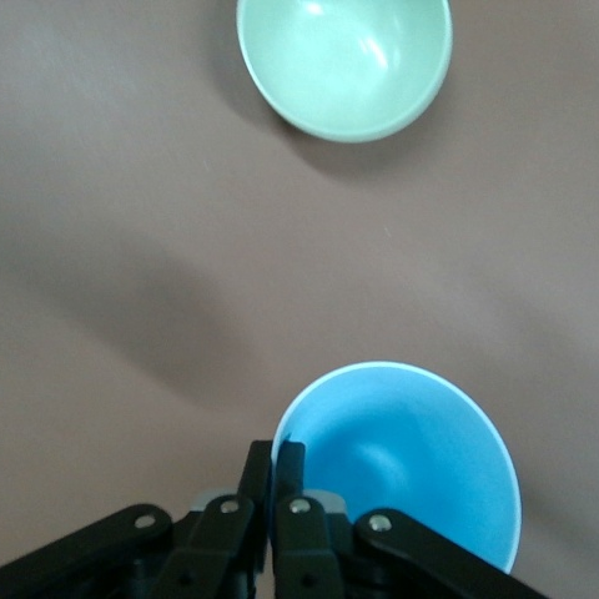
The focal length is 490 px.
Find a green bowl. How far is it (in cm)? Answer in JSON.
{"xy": [348, 69], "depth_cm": 34.6}
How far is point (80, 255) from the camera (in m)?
0.347
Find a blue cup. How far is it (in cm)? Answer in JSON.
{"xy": [396, 437], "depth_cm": 18.8}
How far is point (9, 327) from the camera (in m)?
0.346
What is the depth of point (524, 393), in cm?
39.9
